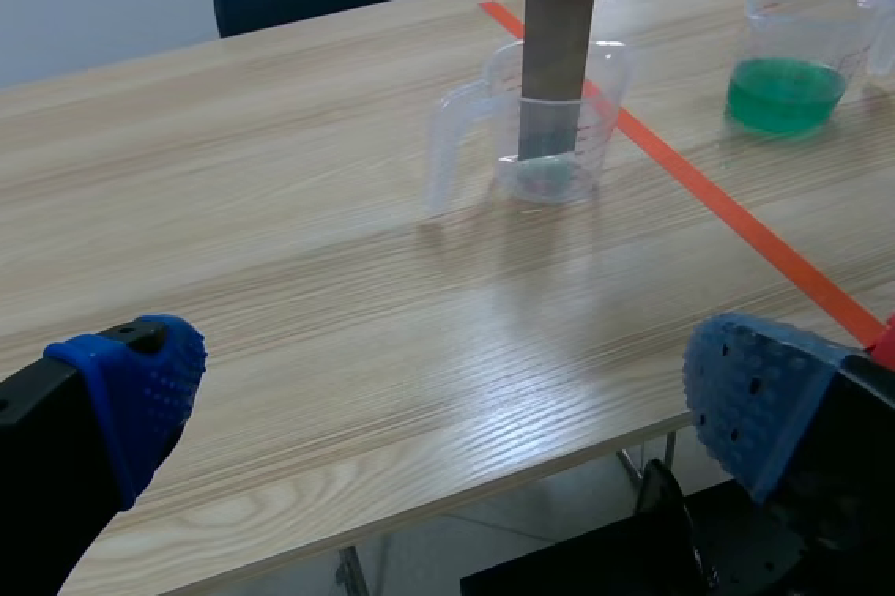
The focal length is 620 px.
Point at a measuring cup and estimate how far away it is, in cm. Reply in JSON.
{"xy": [550, 160], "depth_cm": 40.2}
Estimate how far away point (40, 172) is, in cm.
52.2
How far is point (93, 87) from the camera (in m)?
0.624
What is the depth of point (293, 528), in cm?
29.0
